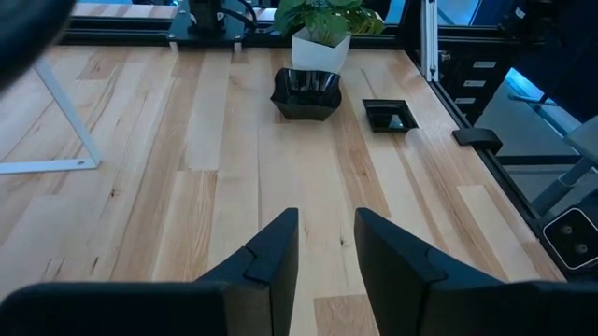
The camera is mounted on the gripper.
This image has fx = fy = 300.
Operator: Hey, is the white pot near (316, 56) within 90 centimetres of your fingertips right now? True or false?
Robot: true
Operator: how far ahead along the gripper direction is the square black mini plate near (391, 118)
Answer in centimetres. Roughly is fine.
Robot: Close to 31 centimetres.
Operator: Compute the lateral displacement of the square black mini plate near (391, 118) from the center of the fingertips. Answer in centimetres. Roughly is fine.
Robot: Roughly 11 centimetres right.
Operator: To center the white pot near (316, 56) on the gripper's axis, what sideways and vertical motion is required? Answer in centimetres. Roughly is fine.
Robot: Go 1 centimetre right and 6 centimetres up.
